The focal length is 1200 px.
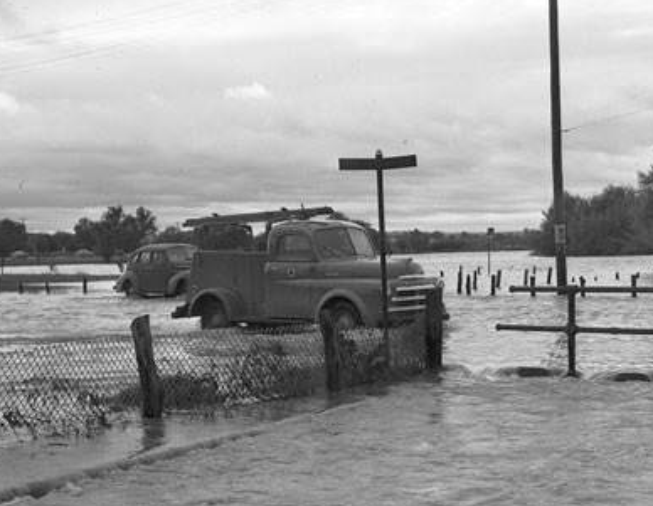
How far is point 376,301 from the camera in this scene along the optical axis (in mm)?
19265

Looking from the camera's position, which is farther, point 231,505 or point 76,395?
point 76,395

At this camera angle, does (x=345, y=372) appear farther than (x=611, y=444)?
Yes

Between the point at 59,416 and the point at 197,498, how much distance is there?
3270mm

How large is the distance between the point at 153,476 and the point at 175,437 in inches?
58.1

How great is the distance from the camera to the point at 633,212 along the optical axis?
234ft

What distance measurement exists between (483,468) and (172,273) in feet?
102

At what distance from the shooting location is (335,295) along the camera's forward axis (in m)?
19.4

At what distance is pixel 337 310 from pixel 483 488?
12.1 meters

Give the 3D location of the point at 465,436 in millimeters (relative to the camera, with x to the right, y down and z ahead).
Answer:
(1128, 1491, 9654)

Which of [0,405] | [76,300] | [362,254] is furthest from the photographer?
[76,300]

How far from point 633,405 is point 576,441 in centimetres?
209

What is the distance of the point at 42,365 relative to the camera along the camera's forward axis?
14.4 m

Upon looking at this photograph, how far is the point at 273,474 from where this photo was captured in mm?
8266

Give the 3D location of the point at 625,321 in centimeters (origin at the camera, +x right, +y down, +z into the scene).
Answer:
(640, 148, 2538)

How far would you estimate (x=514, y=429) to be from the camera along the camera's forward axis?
390 inches

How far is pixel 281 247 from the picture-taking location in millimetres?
20853

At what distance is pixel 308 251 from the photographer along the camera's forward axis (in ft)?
66.9

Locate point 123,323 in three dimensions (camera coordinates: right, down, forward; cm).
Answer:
(-458, 161, 2736)

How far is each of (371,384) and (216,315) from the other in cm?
934

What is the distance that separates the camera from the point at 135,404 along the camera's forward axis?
11.3 m

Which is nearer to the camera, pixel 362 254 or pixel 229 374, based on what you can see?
pixel 229 374

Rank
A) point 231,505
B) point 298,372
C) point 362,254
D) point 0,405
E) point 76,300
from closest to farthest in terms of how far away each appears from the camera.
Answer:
1. point 231,505
2. point 0,405
3. point 298,372
4. point 362,254
5. point 76,300
